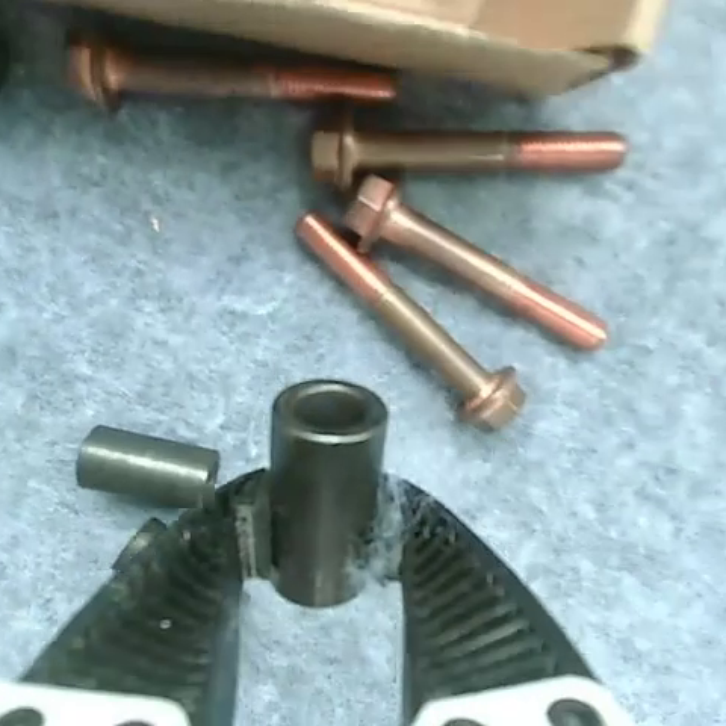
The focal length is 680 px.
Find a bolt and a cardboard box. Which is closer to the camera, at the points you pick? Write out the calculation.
Bolt: at (493, 397), depth ≈ 17.5 cm
Cardboard box: at (521, 46), depth ≈ 11.5 cm
Comparison: 11.5 < 17.5
Closer to the camera: cardboard box
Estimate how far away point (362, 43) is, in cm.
13.0
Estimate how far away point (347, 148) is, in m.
0.156
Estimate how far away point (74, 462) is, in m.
0.195
